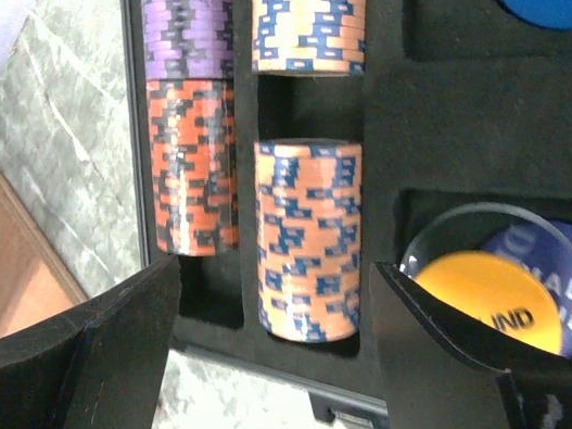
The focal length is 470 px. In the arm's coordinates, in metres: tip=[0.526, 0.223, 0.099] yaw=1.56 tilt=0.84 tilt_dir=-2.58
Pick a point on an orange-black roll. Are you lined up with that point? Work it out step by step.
Orange-black roll: pixel (194, 163)
Going straight down, the gripper lands at: (293, 258)
Offset right in the image ≈ -0.045 m
Offset up in the image ≈ 0.030 m
Image right, in the arm's axes = (cos(yaw), sin(yaw)) = (cos(1.56), sin(1.56)) = (0.011, 1.000)
Image up, in the arm's axes = (-sin(yaw), cos(yaw)) = (-1.000, 0.011)
Move = offset right × image right + offset up × image up = -0.045 × (0.011, 1.000) + 0.030 × (-1.000, 0.011) = (-0.030, -0.045) m
Target = tip + move = (0.526, 0.223) + (-0.030, -0.045) = (0.496, 0.178) m
Length of the move = √((-0.030)² + (-0.045)²) = 0.054 m
Lined up (within 0.02 m)? 0.054 ≥ 0.02, so no
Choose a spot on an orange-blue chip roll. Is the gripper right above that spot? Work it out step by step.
Orange-blue chip roll: pixel (306, 238)
Going straight down, the gripper lands at: (293, 258)
Offset right in the image ≈ 0.004 m
Offset up in the image ≈ 0.007 m
Image right, in the arm's axes = (cos(yaw), sin(yaw)) = (cos(1.56), sin(1.56)) = (0.011, 1.000)
Image up, in the arm's axes = (-sin(yaw), cos(yaw)) = (-1.000, 0.011)
Move = offset right × image right + offset up × image up = 0.004 × (0.011, 1.000) + 0.007 × (-1.000, 0.011) = (-0.007, 0.004) m
Target = tip + move = (0.526, 0.223) + (-0.007, 0.004) = (0.519, 0.227) m
Length of the move = √((-0.007)² + 0.004²) = 0.008 m
Lined up (within 0.02 m)? 0.008 < 0.02, so yes
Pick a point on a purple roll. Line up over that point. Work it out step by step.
Purple roll: pixel (187, 11)
Going straight down, the gripper lands at: (293, 258)
Offset right in the image ≈ -0.045 m
Offset up in the image ≈ 0.084 m
Image right, in the arm's axes = (cos(yaw), sin(yaw)) = (cos(1.56), sin(1.56)) = (0.011, 1.000)
Image up, in the arm's axes = (-sin(yaw), cos(yaw)) = (-1.000, 0.011)
Move = offset right × image right + offset up × image up = -0.045 × (0.011, 1.000) + 0.084 × (-1.000, 0.011) = (-0.084, -0.044) m
Target = tip + move = (0.526, 0.223) + (-0.084, -0.044) = (0.442, 0.179) m
Length of the move = √((-0.084)² + (-0.044)²) = 0.095 m
Lined up before the move (within 0.02 m)? 0.095 ≥ 0.02, so no
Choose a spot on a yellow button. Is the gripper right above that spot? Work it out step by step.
Yellow button: pixel (485, 299)
Going straight down, the gripper lands at: (293, 258)
Offset right in the image ≈ 0.058 m
Offset up in the image ≈ -0.009 m
Image right, in the arm's axes = (cos(yaw), sin(yaw)) = (cos(1.56), sin(1.56)) = (0.011, 1.000)
Image up, in the arm's axes = (-sin(yaw), cos(yaw)) = (-1.000, 0.011)
Move = offset right × image right + offset up × image up = 0.058 × (0.011, 1.000) + (-0.009) × (-1.000, 0.011) = (0.010, 0.058) m
Target = tip + move = (0.526, 0.223) + (0.010, 0.058) = (0.536, 0.281) m
Length of the move = √(0.010² + 0.058²) = 0.059 m
Lined up (within 0.02 m)? 0.059 ≥ 0.02, so no
